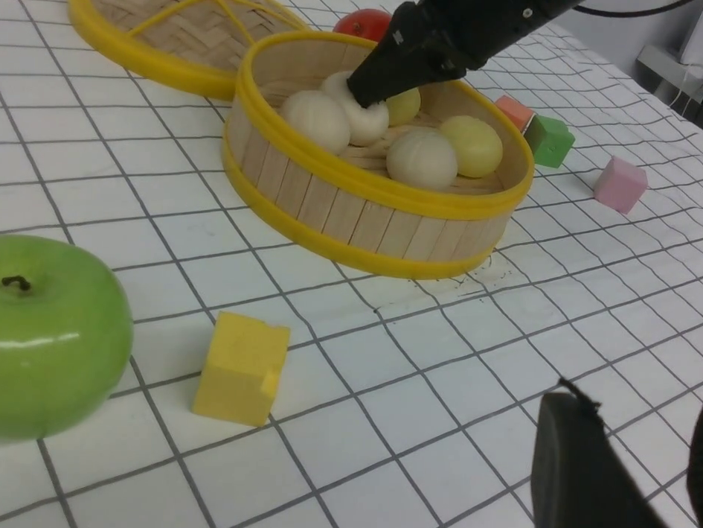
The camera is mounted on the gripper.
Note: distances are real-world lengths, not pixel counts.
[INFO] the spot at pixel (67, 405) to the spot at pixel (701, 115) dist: 1.18 m
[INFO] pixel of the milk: no milk in view
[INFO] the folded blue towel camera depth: not visible
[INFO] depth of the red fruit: 0.56 m
